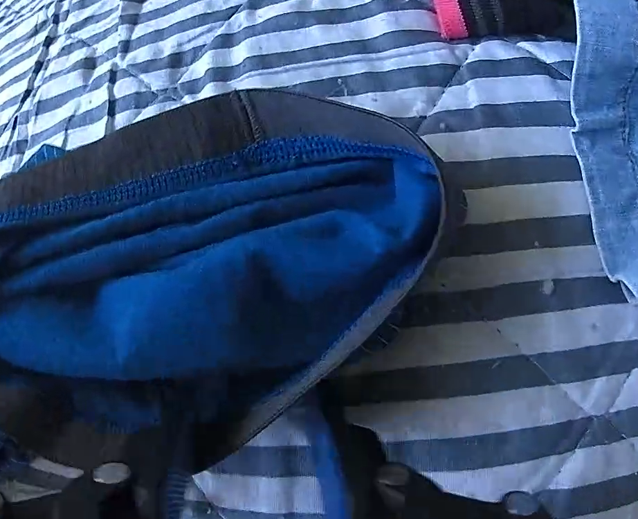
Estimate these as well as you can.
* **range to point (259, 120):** 12 cm
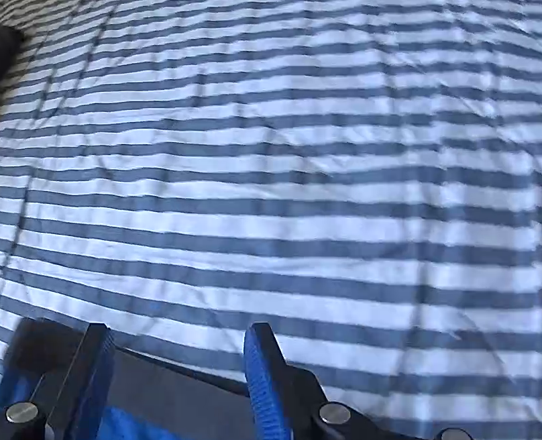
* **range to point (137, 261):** 23 cm
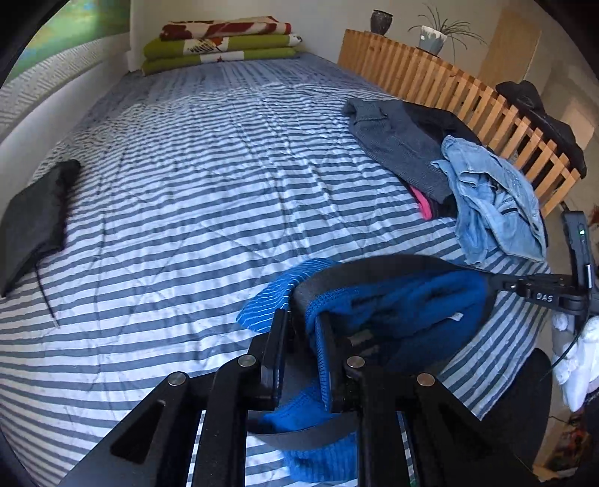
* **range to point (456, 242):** 34 cm
